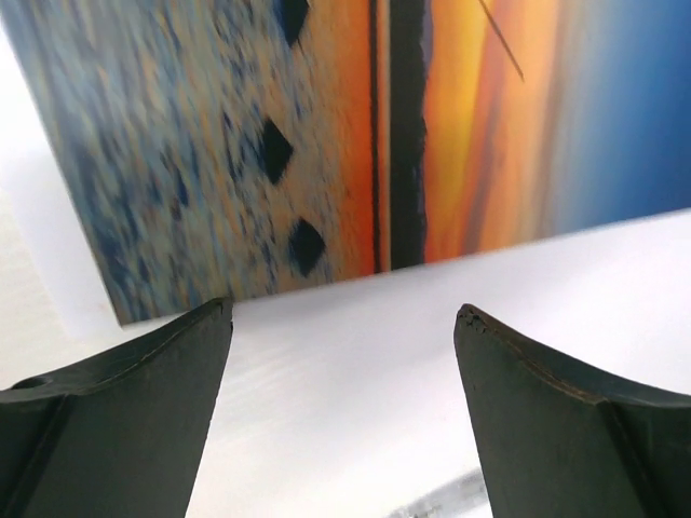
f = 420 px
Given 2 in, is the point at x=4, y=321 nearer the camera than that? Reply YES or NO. NO
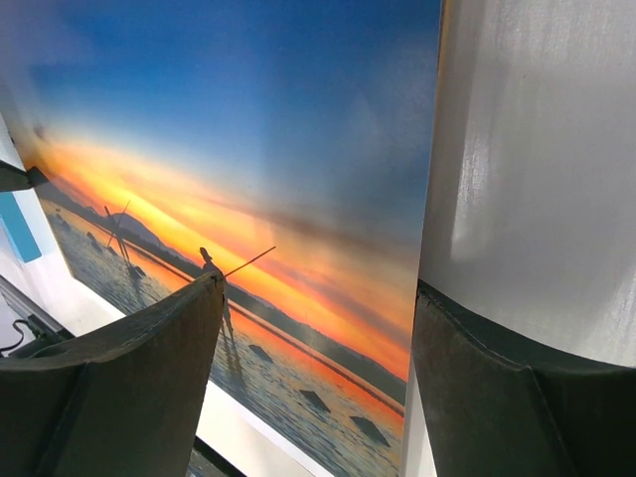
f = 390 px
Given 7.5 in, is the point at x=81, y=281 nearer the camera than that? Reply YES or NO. NO
